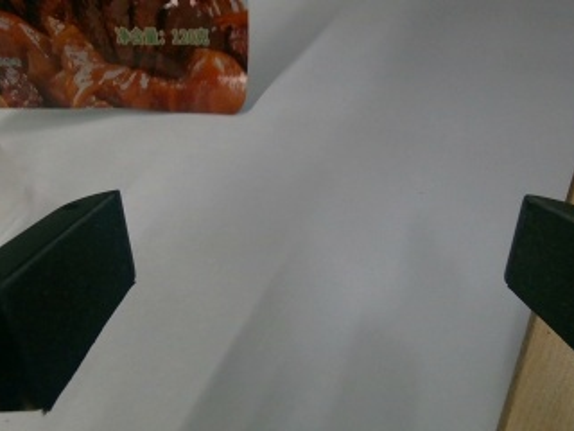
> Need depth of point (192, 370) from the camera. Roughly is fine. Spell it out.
Thirteen centimetres.
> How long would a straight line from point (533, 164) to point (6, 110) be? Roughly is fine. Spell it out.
Twenty-eight centimetres.
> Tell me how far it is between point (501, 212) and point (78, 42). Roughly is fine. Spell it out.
Twenty-two centimetres.
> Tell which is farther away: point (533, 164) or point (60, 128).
Point (60, 128).
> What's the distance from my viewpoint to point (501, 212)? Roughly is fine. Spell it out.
Fifteen centimetres.
